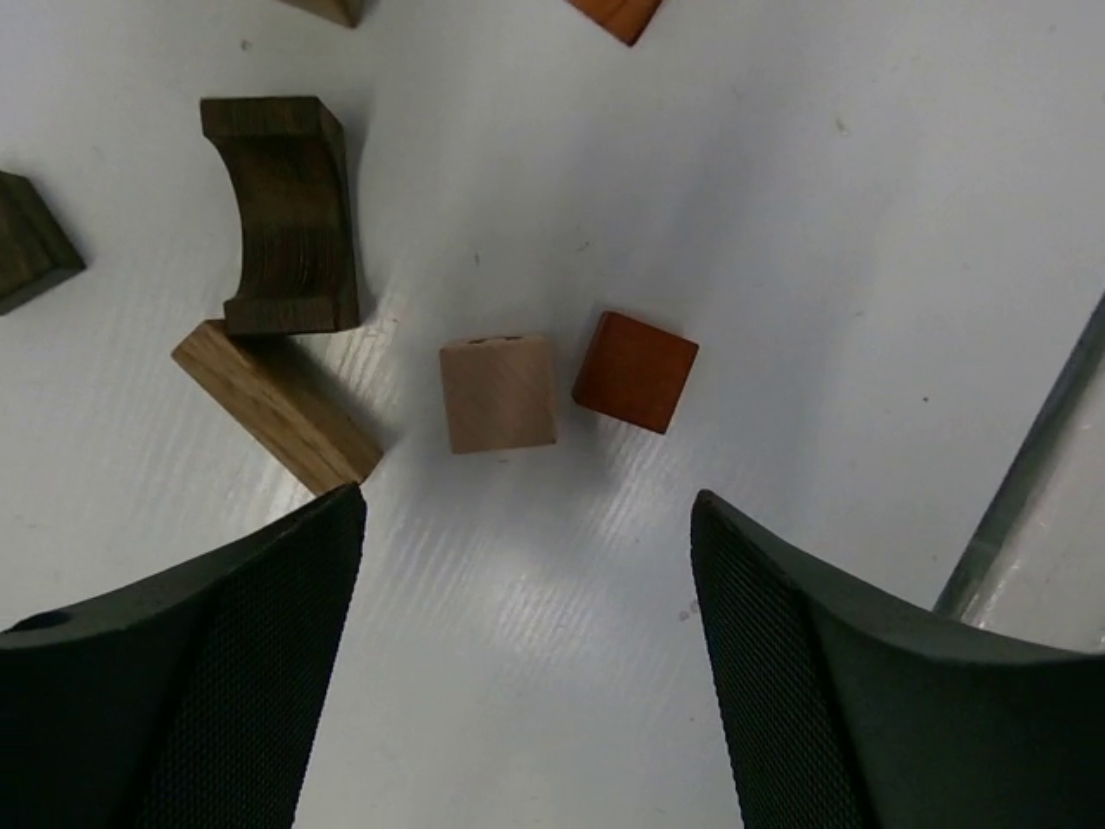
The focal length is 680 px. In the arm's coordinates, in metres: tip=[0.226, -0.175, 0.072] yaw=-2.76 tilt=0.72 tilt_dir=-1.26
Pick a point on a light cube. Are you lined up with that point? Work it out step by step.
Light cube: pixel (498, 391)
Going straight down, the gripper lands at: (520, 458)
Error right in the picture ≈ -0.006 m
Error up in the picture ≈ 0.019 m
Picture right, in the arm's axes = (cos(yaw), sin(yaw)) = (cos(-2.76), sin(-2.76)) = (-0.928, -0.372)
Picture up, in the arm's axes = (-sin(yaw), cos(yaw)) = (0.372, -0.928)
Move = error right × picture right + error up × picture up = -0.006 × (-0.928, -0.372) + 0.019 × (0.372, -0.928) = (0.013, -0.015) m
Target = tip + move = (0.226, -0.175) + (0.013, -0.015) = (0.239, -0.190) m
Length of the move = √(0.013² + (-0.015)²) = 0.01985 m
Lined up (within 0.02 m)? 0.01985 < 0.02, so yes
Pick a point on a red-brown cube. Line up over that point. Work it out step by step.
Red-brown cube: pixel (637, 370)
Going straight down, the gripper lands at: (520, 458)
Error right in the picture ≈ 0.035 m
Error up in the picture ≈ 0.024 m
Picture right, in the arm's axes = (cos(yaw), sin(yaw)) = (cos(-2.76), sin(-2.76)) = (-0.928, -0.372)
Picture up, in the arm's axes = (-sin(yaw), cos(yaw)) = (0.372, -0.928)
Move = error right × picture right + error up × picture up = 0.035 × (-0.928, -0.372) + 0.024 × (0.372, -0.928) = (-0.024, -0.035) m
Target = tip + move = (0.226, -0.175) + (-0.024, -0.035) = (0.202, -0.210) m
Length of the move = √((-0.024)² + (-0.035)²) = 0.042 m
Lined up before moving (within 0.02 m)? 0.042 ≥ 0.02, so no
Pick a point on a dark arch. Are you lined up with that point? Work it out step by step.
Dark arch: pixel (285, 215)
Going straight down, the gripper lands at: (520, 458)
Error right in the picture ≈ -0.065 m
Error up in the picture ≈ 0.067 m
Picture right, in the arm's axes = (cos(yaw), sin(yaw)) = (cos(-2.76), sin(-2.76)) = (-0.928, -0.372)
Picture up, in the arm's axes = (-sin(yaw), cos(yaw)) = (0.372, -0.928)
Move = error right × picture right + error up × picture up = -0.065 × (-0.928, -0.372) + 0.067 × (0.372, -0.928) = (0.085, -0.038) m
Target = tip + move = (0.226, -0.175) + (0.085, -0.038) = (0.311, -0.213) m
Length of the move = √(0.085² + (-0.038)²) = 0.093 m
Lined up (within 0.02 m)? 0.093 ≥ 0.02, so no
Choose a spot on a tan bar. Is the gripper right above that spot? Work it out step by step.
Tan bar: pixel (278, 406)
Going straight down, the gripper lands at: (520, 458)
Error right in the picture ≈ -0.065 m
Error up in the picture ≈ 0.015 m
Picture right, in the arm's axes = (cos(yaw), sin(yaw)) = (cos(-2.76), sin(-2.76)) = (-0.928, -0.372)
Picture up, in the arm's axes = (-sin(yaw), cos(yaw)) = (0.372, -0.928)
Move = error right × picture right + error up × picture up = -0.065 × (-0.928, -0.372) + 0.015 × (0.372, -0.928) = (0.066, 0.010) m
Target = tip + move = (0.226, -0.175) + (0.066, 0.010) = (0.292, -0.165) m
Length of the move = √(0.066² + 0.010²) = 0.067 m
Lined up (within 0.02 m)? 0.067 ≥ 0.02, so no
